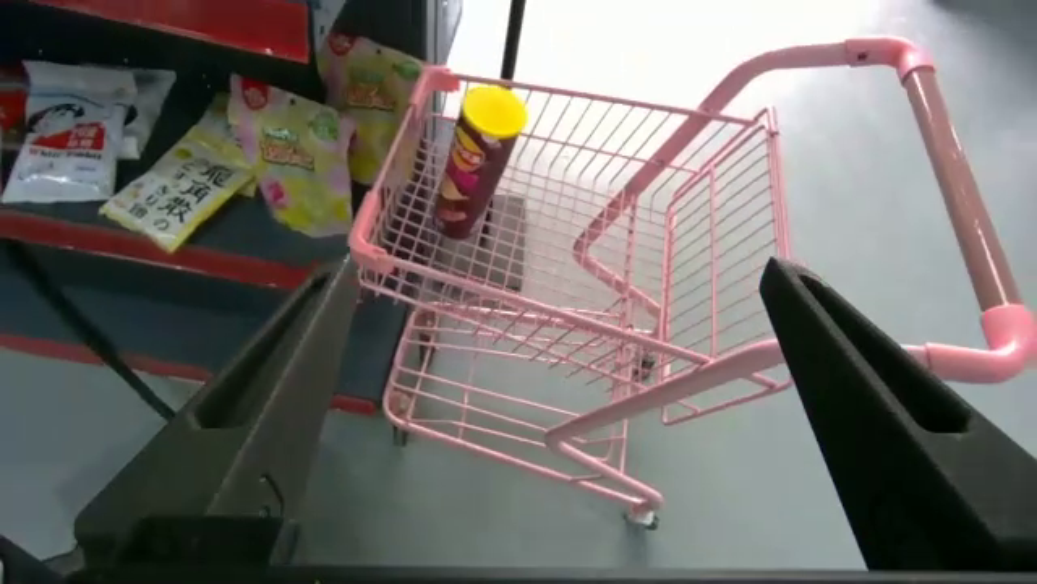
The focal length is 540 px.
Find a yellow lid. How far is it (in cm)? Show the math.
Position in the image: (495, 111)
Edges: (464, 101), (525, 122)
Size in the image = √((525 − 464)² + (122 − 101)²) = 65 px
Physical size ≈ 6.5 cm
Distance = focal length × physical size ÷ size in the image = 540 × 6.5 ÷ 65 = 54.0 cm
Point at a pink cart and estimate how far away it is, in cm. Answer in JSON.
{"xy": [592, 294], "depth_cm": 140.6}
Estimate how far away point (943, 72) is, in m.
2.26
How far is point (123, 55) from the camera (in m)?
0.85
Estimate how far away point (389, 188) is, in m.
0.63
